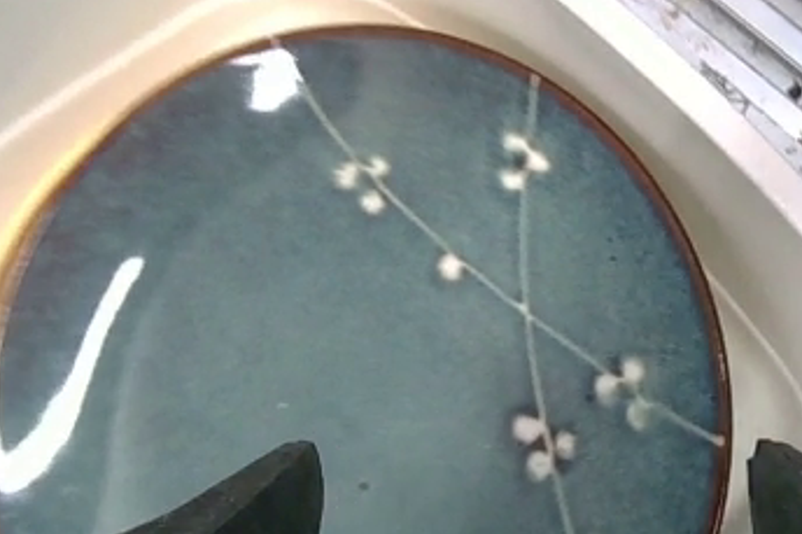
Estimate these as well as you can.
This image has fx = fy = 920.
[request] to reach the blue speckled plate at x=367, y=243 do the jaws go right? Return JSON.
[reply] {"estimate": false}
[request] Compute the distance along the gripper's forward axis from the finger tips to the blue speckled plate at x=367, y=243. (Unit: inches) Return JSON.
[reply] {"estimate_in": 4.1}
